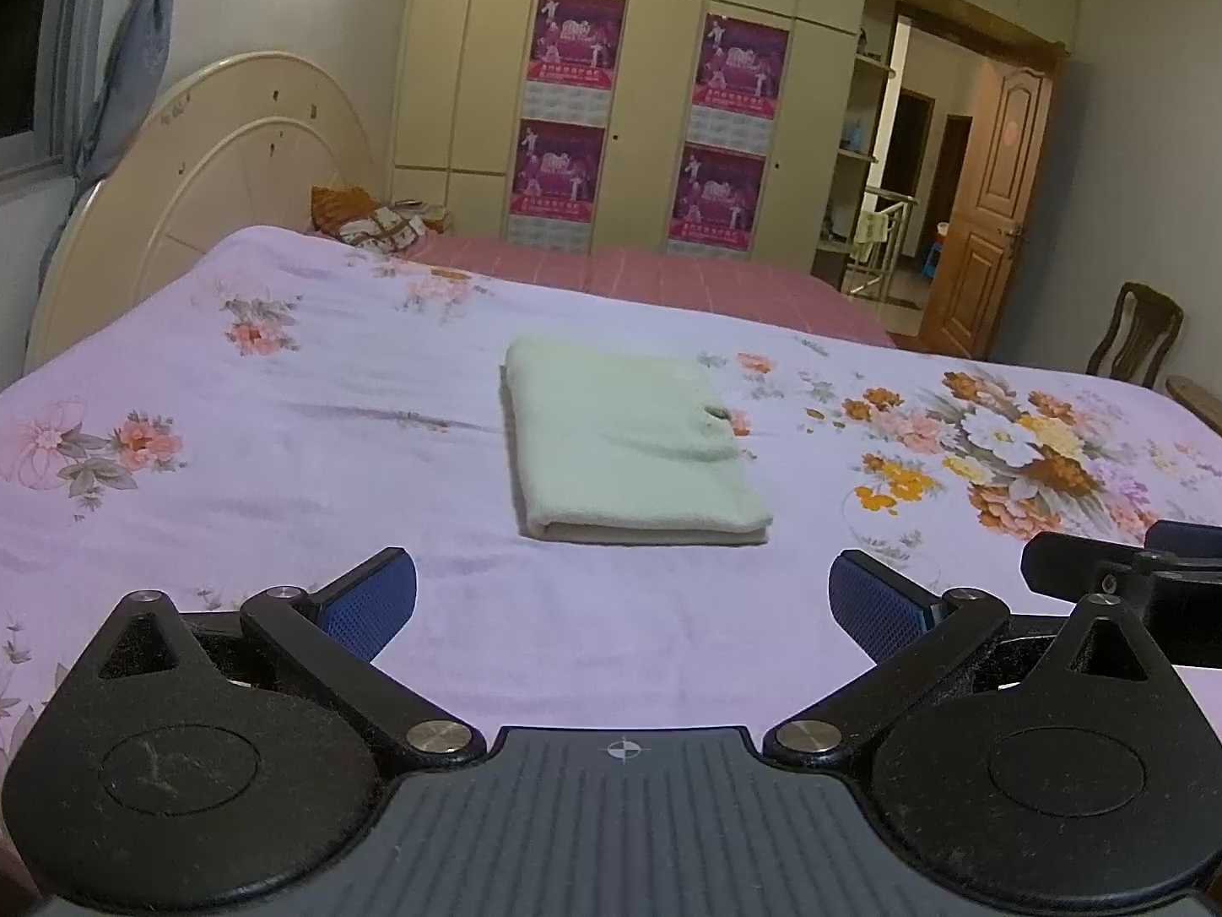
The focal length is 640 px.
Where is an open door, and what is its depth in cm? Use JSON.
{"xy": [997, 208], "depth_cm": 297.9}
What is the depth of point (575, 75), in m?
2.55
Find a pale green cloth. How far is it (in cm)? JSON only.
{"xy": [633, 444], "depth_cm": 51.2}
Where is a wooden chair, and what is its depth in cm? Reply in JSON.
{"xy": [1136, 330], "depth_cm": 211.0}
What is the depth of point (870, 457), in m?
0.61
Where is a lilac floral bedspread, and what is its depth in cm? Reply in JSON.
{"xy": [286, 479], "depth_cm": 42.2}
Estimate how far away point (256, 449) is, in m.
0.44
